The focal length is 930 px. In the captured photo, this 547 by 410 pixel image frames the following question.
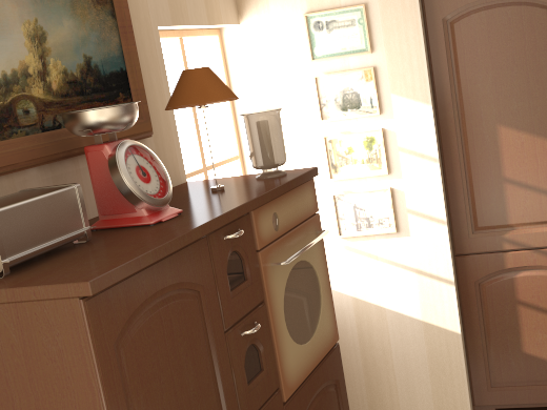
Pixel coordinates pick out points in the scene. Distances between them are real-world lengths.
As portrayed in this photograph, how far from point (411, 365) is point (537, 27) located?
1.54 m

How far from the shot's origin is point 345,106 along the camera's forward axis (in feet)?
13.1

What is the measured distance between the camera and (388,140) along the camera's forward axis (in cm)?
395

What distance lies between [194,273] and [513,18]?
201cm

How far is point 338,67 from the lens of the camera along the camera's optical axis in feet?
13.0

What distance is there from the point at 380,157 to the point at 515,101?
0.61 m

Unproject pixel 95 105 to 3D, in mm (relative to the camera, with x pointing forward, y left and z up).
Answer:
(2900, 533, 296)

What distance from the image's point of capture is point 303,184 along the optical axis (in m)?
3.17

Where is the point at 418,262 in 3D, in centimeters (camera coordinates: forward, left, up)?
(401, -63, -25)

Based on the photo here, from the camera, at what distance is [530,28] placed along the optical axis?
370 cm

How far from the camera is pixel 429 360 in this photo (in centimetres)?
407

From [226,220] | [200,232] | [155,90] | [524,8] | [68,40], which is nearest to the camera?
[200,232]

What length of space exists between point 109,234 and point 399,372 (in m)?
2.06

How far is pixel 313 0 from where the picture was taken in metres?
3.95

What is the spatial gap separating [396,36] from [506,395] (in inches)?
64.2

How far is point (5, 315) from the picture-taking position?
1963 millimetres

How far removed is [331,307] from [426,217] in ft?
2.77

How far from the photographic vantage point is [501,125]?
12.5 ft

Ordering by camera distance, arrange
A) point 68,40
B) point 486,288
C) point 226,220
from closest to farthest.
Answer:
1. point 226,220
2. point 68,40
3. point 486,288

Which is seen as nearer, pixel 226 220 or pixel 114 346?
pixel 114 346

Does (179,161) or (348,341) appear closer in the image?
(179,161)

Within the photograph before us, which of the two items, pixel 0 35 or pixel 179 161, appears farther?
pixel 179 161

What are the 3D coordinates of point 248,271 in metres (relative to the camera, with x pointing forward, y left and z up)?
(2.68, 0.07, -0.19)
